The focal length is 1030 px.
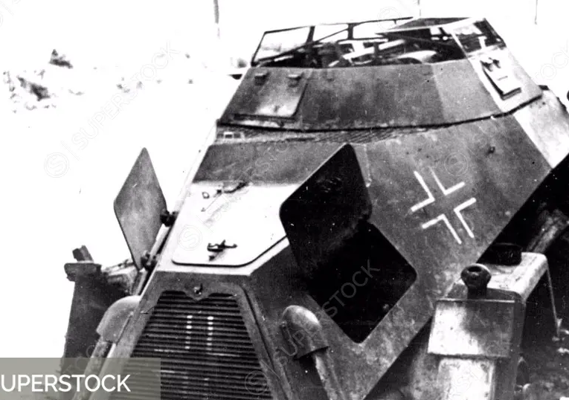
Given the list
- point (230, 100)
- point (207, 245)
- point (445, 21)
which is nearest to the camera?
point (207, 245)

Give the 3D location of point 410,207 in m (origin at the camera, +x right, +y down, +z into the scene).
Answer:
(0.69, 0.04, 5.65)

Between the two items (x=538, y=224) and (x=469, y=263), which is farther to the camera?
(x=538, y=224)

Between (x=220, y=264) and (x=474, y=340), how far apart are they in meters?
1.35

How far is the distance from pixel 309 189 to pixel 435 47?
3128 mm

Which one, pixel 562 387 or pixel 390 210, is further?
pixel 562 387

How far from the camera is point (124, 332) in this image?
5483 millimetres

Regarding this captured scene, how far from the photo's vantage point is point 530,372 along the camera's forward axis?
673cm

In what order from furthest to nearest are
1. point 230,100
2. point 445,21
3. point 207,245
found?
point 445,21 > point 230,100 > point 207,245

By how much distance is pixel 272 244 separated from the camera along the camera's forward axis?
5383mm

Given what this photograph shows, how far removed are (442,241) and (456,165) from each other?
1.99 feet

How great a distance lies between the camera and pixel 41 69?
11801mm

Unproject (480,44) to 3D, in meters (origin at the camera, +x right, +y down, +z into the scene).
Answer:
(1.44, -1.14, 7.54)

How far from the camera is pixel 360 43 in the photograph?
7697 millimetres

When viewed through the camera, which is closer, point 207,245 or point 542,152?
point 207,245

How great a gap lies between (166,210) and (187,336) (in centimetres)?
121

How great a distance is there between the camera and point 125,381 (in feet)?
17.8

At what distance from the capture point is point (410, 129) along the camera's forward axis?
6.18m

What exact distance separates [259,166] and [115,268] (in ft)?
4.73

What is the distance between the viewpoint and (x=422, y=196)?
5756 millimetres

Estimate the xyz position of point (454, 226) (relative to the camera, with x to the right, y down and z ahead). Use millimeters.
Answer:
(962, 150, 5811)

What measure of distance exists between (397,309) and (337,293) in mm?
329

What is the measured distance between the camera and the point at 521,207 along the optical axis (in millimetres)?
6351
